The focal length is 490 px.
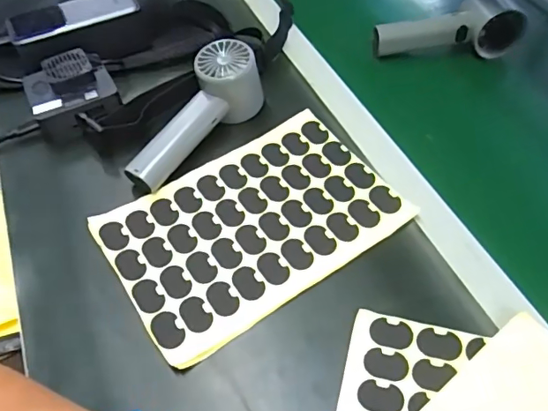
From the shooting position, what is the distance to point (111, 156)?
46.2cm

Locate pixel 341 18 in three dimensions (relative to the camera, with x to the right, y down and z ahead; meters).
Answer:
(0.135, -0.371, 0.979)

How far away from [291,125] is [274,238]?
0.404ft

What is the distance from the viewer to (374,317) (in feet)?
1.133

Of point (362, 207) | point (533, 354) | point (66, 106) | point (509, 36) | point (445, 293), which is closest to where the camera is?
point (533, 354)

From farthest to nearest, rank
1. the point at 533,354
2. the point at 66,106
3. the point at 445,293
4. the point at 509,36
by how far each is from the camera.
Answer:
the point at 509,36
the point at 66,106
the point at 445,293
the point at 533,354

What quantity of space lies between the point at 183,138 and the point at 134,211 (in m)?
0.077

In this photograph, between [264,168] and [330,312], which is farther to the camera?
[264,168]

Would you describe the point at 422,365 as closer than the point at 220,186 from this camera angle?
Yes

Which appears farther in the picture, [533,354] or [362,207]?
[362,207]

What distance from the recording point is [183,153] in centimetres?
44.2

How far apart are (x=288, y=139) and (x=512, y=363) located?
257mm

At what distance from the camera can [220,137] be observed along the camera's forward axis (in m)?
0.468

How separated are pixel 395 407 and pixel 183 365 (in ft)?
0.464

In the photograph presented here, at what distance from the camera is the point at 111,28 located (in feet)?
1.701

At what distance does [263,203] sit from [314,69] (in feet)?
0.597

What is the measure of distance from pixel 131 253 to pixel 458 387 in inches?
10.07

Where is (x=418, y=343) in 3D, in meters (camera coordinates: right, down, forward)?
(0.098, 0.094, 0.333)

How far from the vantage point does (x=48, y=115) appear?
0.461 metres

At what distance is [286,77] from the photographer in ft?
1.710

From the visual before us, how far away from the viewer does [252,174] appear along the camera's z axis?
0.435 meters

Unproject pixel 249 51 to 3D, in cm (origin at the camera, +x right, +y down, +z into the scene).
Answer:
(-2.2, -14.0, 45.0)

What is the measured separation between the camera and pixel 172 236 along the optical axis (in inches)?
15.78
